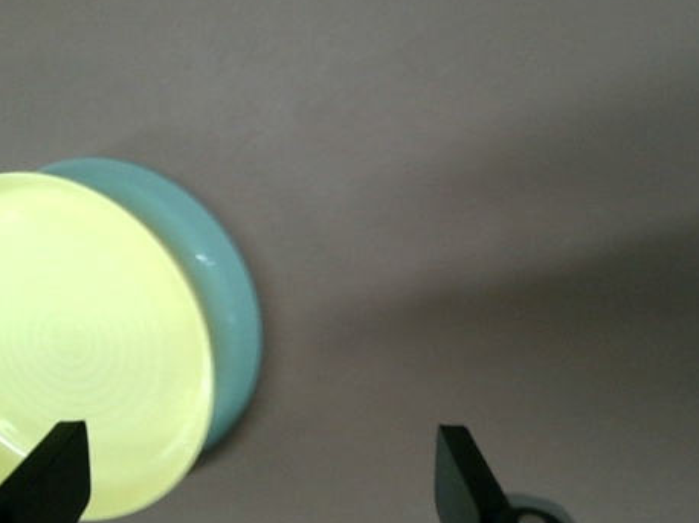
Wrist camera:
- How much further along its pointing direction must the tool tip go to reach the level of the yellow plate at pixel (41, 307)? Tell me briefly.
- I'd say 13.9 cm.
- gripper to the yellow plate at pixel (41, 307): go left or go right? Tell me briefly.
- Left, as far as I can tell.
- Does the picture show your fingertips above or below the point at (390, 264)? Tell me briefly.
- In the picture, the fingertips are below the point at (390, 264).
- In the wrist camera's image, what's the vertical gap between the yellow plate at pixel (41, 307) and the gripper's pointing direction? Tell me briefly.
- You need 0.2 cm up.
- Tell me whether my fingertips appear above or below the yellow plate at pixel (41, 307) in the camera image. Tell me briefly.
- The fingertips appear below the yellow plate at pixel (41, 307) in the camera image.
